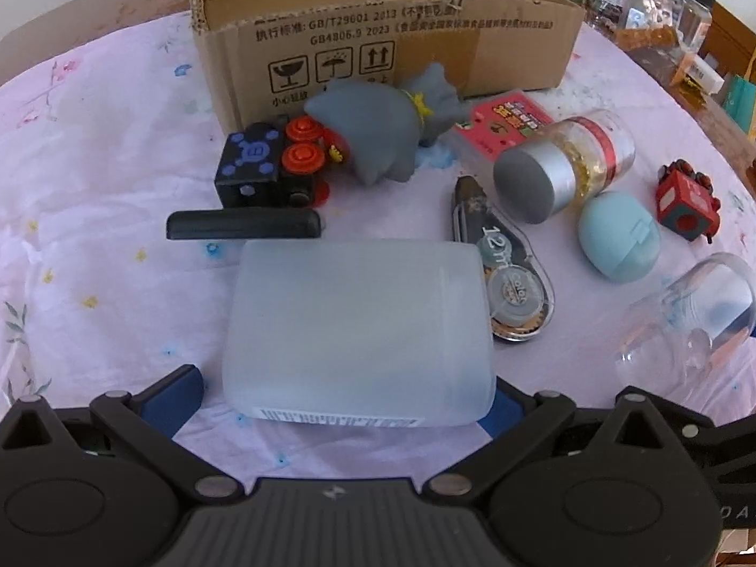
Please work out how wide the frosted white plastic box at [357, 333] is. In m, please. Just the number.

0.084

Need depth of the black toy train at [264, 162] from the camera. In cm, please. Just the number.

16.9

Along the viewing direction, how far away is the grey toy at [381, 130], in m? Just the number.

0.168

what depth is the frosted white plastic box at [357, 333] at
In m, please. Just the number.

0.120

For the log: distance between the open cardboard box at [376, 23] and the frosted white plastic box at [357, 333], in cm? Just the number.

15.1

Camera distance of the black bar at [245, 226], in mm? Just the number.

130

